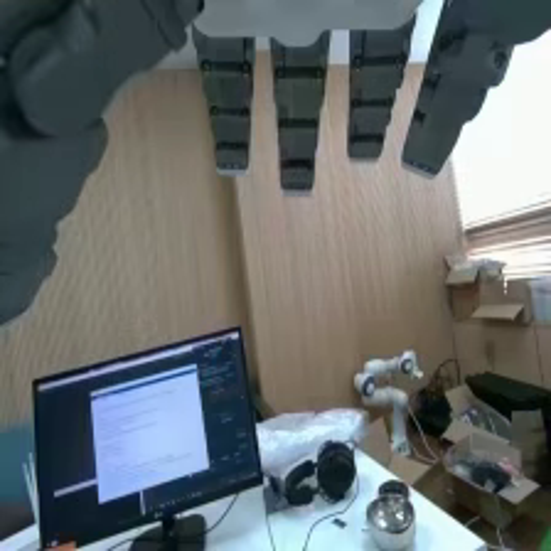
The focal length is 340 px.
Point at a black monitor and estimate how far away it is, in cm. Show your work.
Pixel: (158, 434)
Endpoints: (39, 460), (253, 434)
Size in the image = sqrt((253 - 39)^2 + (460 - 434)^2) = 216 px
Physical size: about 53.6 cm
Distance from the camera = focal length * physical size / size in the image = 340 * 53.6 / 216 = 84.4 cm
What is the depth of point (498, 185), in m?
2.948
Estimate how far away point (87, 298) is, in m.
2.390
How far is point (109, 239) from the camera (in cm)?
244.5
